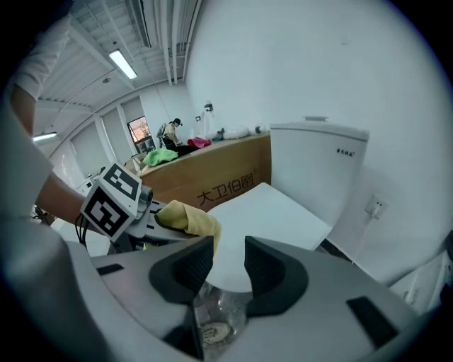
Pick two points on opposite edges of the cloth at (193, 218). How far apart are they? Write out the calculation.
True span ~ 4.9 cm
Edges: (186, 233), (199, 209)
Apparent span = sqrt((199 - 186)**2 + (233 - 209)**2) = 27 px
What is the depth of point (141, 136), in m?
2.859
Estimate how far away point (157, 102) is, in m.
2.560
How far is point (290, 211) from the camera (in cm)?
35.5
